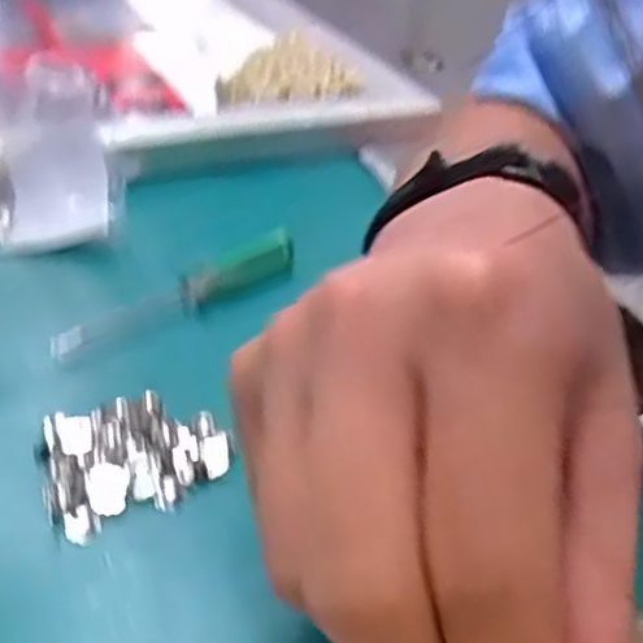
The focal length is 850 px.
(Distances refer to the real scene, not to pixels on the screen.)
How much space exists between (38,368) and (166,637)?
5.53 inches

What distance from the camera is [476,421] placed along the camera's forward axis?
0.143 meters

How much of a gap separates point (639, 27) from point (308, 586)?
0.863 ft

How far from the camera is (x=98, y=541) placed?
0.785 feet

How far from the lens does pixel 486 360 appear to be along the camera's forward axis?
0.477ft

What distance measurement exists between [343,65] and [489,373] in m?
0.421

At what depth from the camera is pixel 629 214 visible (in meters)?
0.360

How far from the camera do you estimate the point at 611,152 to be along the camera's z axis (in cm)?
35.0

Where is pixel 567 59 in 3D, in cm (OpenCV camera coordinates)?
(9.4, -9.9, 36.0)

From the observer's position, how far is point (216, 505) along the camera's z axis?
0.256 metres

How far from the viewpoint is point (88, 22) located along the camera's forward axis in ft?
2.462

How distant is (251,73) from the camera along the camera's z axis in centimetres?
51.7

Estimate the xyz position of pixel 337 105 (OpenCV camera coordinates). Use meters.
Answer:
(0.006, -0.115, 0.496)

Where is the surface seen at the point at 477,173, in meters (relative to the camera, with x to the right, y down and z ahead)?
(0.045, -0.042, 0.267)

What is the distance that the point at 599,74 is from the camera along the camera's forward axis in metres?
0.344

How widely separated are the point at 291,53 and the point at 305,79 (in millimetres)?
33

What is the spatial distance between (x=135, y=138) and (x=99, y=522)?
0.251 meters
